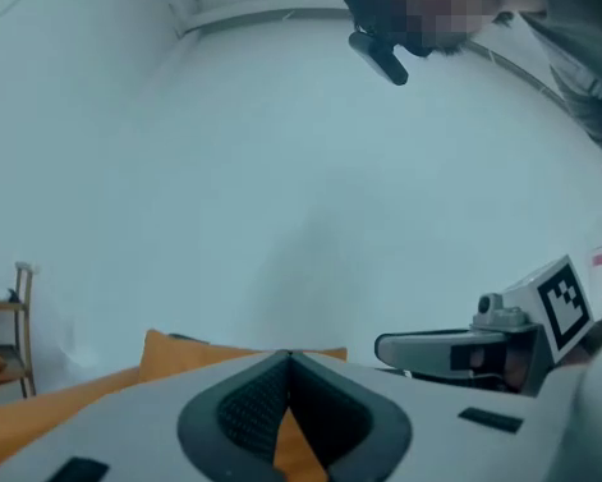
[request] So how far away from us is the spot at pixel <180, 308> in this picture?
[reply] Estimated at 0.552 meters.
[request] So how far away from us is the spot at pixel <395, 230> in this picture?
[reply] Estimated at 0.617 meters.
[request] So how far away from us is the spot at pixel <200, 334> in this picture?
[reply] Estimated at 0.531 meters.
